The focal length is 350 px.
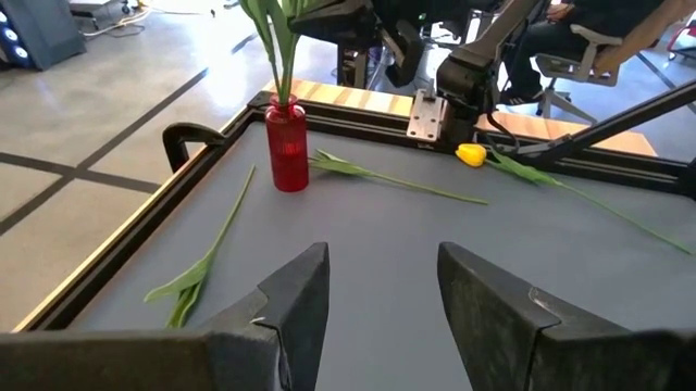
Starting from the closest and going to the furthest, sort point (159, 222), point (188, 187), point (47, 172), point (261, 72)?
point (159, 222)
point (188, 187)
point (47, 172)
point (261, 72)

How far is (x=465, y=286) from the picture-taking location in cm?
8.4

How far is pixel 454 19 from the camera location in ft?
1.233

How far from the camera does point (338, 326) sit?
14.07 inches

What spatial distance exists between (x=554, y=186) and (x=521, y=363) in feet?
1.831

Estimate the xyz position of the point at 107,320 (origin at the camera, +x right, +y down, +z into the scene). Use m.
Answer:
(-0.245, 0.122, 0.349)

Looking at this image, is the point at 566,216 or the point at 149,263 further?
the point at 566,216

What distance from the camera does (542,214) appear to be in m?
0.493

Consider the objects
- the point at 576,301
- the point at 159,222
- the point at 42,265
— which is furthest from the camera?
the point at 42,265

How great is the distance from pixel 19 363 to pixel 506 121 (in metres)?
0.744

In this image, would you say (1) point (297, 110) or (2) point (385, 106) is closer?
(1) point (297, 110)

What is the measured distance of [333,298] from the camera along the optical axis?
0.381 metres

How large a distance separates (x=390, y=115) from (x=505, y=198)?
0.250 m

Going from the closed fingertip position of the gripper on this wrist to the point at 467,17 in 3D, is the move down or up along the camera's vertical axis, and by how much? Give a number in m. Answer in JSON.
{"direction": "up", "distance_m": 0.229}

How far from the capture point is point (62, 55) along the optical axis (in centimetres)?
266.8

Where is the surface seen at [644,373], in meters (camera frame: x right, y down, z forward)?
(0.033, 0.020, 0.039)

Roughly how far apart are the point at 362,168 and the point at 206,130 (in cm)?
24.7

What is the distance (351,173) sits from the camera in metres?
0.529

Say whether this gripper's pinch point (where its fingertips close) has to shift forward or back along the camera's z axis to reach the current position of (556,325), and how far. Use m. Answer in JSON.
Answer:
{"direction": "back", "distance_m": 0.051}

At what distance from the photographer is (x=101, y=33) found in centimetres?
310.1

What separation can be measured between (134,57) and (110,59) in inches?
6.70

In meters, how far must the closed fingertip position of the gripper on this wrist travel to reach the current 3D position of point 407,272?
0.314

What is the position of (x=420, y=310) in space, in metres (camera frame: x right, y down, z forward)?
(0.073, 0.119, 0.375)

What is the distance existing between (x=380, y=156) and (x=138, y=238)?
0.359 m

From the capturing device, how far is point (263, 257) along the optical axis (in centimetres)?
41.6

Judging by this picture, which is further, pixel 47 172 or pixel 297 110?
pixel 47 172

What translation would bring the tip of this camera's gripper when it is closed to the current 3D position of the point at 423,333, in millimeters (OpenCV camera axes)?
(63, 118, 246)
